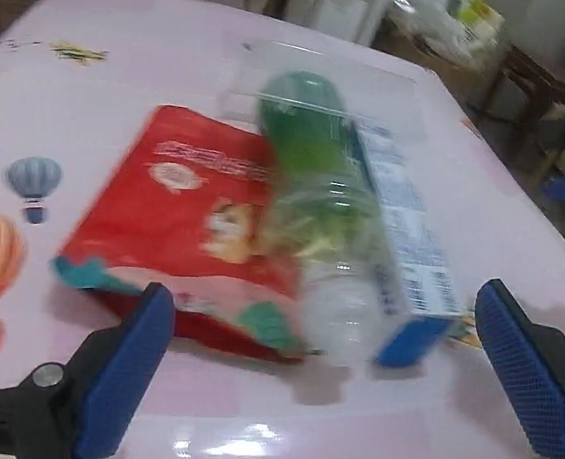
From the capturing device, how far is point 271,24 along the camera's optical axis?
0.605 meters

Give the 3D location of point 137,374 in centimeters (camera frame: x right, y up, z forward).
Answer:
(-3.4, -3.5, 9.5)

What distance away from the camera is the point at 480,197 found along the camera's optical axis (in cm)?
40.1

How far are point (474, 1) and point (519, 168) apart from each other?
0.863 metres

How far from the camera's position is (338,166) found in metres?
0.247

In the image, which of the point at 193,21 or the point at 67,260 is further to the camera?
the point at 193,21

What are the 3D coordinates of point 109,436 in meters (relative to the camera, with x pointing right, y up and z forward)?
(-0.036, -0.043, 0.077)

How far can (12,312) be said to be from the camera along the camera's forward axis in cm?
19.0

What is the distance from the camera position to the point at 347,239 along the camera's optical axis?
0.219 meters

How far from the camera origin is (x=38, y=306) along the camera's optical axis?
7.79 inches

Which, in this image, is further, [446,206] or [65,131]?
[446,206]

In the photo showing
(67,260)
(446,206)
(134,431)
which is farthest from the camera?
(446,206)

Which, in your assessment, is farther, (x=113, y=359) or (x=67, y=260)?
(x=67, y=260)

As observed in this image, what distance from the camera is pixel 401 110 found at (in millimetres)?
497

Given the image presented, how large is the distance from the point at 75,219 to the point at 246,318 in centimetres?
12.3

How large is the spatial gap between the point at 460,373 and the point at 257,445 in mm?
132

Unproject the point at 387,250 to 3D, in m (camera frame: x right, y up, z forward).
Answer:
(0.059, -0.013, 0.238)

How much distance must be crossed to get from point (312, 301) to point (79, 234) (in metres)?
0.132

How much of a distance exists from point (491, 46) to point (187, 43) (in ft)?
5.437

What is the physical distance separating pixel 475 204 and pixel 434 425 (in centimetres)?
24.5

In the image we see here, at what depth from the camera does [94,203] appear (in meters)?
0.248

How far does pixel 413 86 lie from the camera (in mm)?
573

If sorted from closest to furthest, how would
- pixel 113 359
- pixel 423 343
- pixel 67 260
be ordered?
pixel 113 359 → pixel 67 260 → pixel 423 343
